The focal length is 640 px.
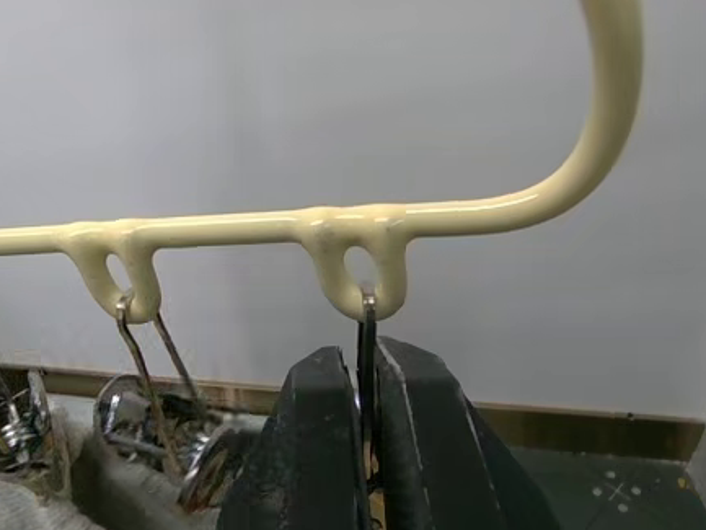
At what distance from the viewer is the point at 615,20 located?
0.265ft

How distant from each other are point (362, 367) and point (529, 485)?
0.034 meters

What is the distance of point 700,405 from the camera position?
937 mm

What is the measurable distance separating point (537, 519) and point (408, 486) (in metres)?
0.013

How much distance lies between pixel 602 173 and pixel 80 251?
0.096 metres

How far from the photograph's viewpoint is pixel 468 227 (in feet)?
0.354

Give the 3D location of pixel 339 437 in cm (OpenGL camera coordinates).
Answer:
(-0.2, -2.0, -7.4)

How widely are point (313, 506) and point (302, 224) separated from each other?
0.058 meters

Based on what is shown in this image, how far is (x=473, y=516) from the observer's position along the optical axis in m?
0.063

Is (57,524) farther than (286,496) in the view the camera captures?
Yes

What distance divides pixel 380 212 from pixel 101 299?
0.209 feet

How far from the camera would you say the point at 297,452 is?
0.071 metres

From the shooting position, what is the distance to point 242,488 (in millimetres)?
70

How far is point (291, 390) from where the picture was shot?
8.3 cm

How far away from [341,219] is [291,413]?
0.041 meters

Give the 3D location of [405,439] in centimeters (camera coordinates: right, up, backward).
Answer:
(0.6, -2.1, -7.5)

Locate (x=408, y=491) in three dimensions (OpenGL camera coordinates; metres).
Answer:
(0.006, -0.025, -0.069)

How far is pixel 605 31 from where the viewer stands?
82 mm

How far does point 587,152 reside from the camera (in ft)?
0.313
